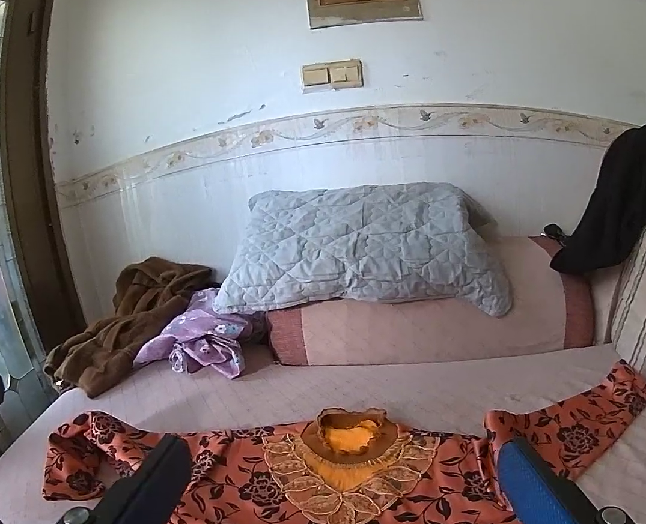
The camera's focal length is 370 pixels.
What is the distance between the camera and the spot at pixel 450,61? -> 920 mm
Is the spot at pixel 520,189 further away from the camera than the spot at pixel 202,332? -> yes
Which has the larger depth value, the spot at pixel 214,162 or the spot at pixel 469,329? -> the spot at pixel 214,162
please estimate depth for the spot at pixel 63,142 -> 1134 mm
Estimate the distance from the camera to the spot at pixel 556,485. -> 71 mm
